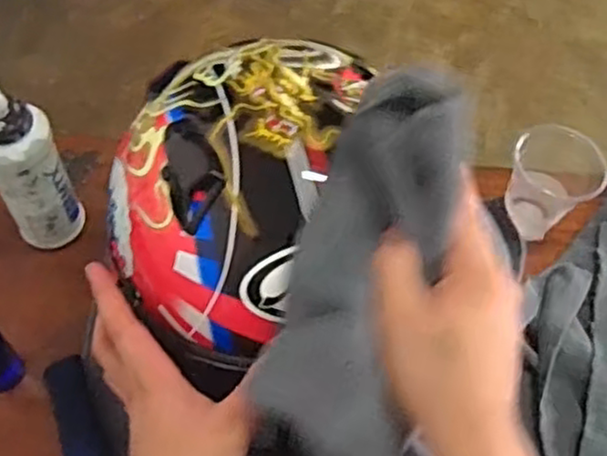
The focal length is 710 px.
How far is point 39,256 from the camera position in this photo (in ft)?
2.140

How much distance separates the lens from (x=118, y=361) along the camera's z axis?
42.4cm

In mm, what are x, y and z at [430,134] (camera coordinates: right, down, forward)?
(65, -48, 369)

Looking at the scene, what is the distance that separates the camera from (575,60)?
1609 millimetres

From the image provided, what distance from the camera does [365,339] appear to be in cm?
36.8

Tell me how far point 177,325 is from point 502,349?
19.2cm

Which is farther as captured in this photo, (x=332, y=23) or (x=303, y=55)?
(x=332, y=23)

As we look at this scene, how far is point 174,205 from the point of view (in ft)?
1.357

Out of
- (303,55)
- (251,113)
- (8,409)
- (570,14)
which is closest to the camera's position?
(251,113)

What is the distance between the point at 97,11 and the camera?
145.0 centimetres

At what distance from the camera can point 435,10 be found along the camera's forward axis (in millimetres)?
1473

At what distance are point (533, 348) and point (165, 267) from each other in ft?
1.137

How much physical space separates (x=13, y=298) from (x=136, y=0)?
3.261 feet

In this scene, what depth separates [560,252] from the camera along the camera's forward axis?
691 millimetres

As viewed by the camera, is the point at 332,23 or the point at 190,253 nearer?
the point at 190,253

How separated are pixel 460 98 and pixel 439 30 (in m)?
1.173

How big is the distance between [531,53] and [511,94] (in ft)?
0.703

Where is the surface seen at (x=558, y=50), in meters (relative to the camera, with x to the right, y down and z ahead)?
(0.577, -0.402, 1.631)

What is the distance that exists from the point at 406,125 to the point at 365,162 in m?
0.029

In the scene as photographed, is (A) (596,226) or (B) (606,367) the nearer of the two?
(B) (606,367)

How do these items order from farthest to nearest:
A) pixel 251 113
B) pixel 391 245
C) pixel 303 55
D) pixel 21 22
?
pixel 21 22, pixel 303 55, pixel 251 113, pixel 391 245

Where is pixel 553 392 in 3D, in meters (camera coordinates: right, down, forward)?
(0.209, 0.137, 0.605)

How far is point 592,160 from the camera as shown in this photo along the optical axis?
634 millimetres
